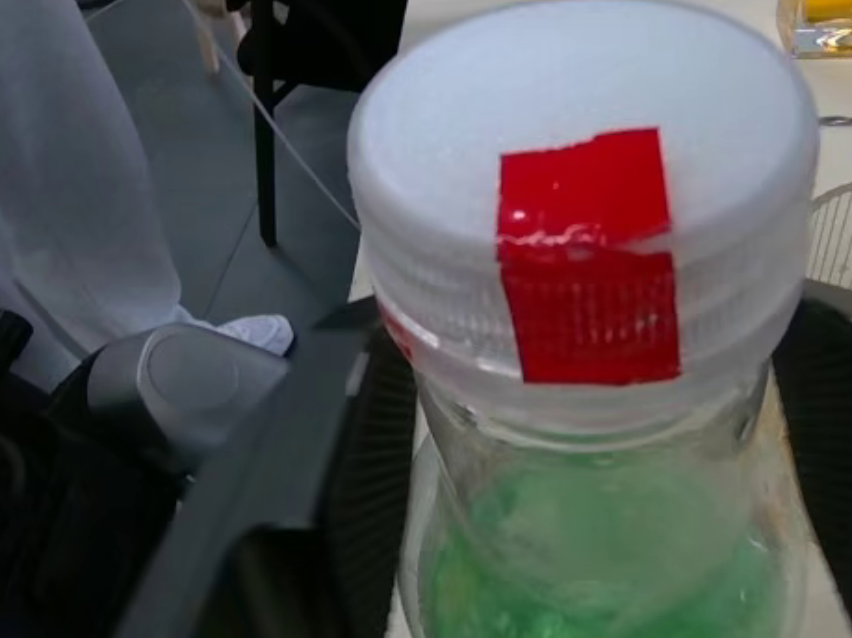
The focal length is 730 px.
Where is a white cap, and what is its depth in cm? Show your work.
Position in the image: (550, 73)
Edges: (365, 245), (811, 179)
Size in pixels = √((811 − 365)² + (245 − 179)²) = 451 px
True size ≈ 4.0 cm
Distance from the camera = focal length × true size ÷ size in pixels = 730 × 4.0 ÷ 451 = 6.5 cm
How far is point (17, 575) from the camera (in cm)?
33.2
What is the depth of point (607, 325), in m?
0.059
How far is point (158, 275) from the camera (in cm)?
107.9
